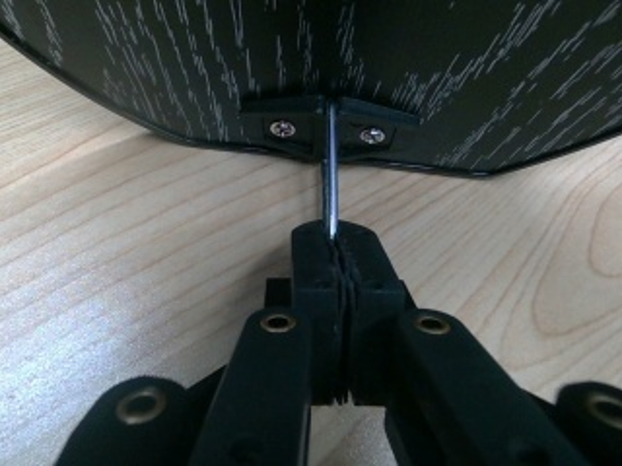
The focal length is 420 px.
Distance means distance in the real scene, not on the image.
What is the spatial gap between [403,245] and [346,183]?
2.6 cm

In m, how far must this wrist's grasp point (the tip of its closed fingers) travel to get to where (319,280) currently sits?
0.037

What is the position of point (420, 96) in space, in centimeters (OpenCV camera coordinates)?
(2.1, -2.7, 8.4)

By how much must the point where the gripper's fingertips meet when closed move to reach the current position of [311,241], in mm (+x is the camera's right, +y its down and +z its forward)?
(-3, -6, -23)

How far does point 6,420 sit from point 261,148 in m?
0.094

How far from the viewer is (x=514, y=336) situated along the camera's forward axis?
0.370 ft

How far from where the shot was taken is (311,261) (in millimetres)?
83

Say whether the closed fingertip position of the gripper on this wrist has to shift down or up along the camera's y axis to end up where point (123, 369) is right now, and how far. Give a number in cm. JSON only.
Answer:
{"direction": "down", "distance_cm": 2.4}

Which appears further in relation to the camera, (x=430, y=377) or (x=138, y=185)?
(x=138, y=185)

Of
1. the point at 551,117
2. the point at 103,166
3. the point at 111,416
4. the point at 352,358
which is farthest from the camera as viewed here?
the point at 103,166

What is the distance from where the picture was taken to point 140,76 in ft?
0.273

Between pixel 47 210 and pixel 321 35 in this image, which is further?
pixel 47 210

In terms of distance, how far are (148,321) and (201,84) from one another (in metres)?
0.058

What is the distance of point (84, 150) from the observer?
0.418 ft

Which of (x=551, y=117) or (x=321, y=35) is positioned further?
(x=551, y=117)

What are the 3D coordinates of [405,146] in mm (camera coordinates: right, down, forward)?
(22, -21, 102)

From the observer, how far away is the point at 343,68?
0.254 feet

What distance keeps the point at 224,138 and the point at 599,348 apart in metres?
0.115

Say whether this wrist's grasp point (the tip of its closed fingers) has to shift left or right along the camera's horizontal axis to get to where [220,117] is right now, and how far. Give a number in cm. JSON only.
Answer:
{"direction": "left", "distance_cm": 2.4}

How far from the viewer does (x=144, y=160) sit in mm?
128

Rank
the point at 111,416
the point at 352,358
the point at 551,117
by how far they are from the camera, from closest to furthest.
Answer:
the point at 111,416 < the point at 352,358 < the point at 551,117

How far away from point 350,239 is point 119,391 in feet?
0.174

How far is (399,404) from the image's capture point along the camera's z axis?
7.2cm

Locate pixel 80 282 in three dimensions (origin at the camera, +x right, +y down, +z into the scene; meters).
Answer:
(-0.060, 0.013, 0.106)

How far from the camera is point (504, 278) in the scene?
12.2cm

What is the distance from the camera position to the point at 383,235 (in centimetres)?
12.4

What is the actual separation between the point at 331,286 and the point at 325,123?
36mm
